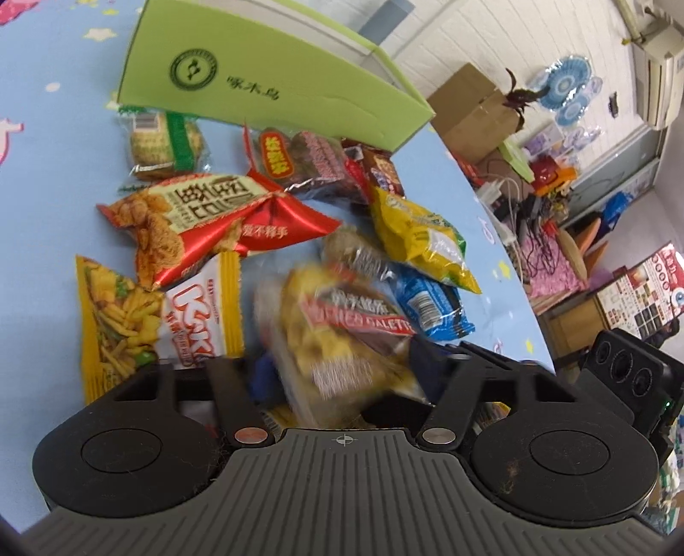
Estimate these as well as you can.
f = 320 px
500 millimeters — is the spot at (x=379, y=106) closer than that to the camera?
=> Yes
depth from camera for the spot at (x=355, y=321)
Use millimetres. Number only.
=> 150
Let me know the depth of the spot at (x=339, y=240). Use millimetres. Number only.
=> 214
